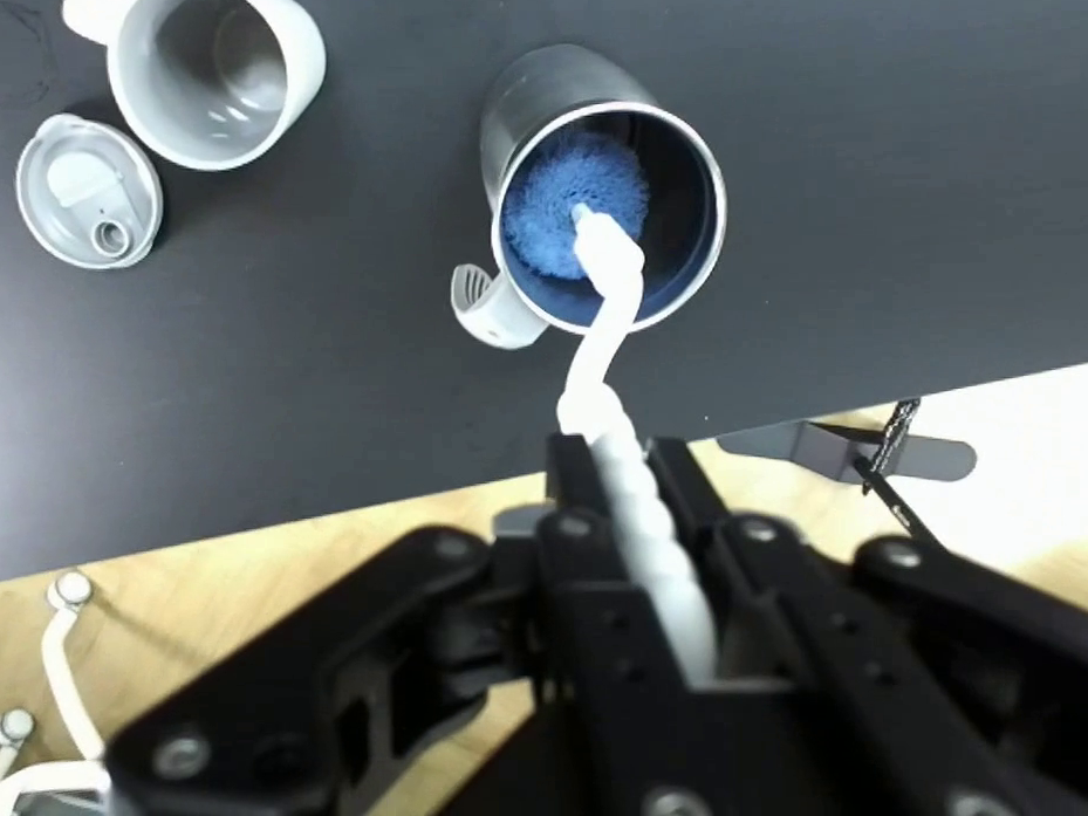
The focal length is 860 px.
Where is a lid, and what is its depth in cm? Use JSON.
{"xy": [83, 182], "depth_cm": 52.7}
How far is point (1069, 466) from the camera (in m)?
1.519
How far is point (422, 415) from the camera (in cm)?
60.8
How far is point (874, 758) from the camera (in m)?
0.077
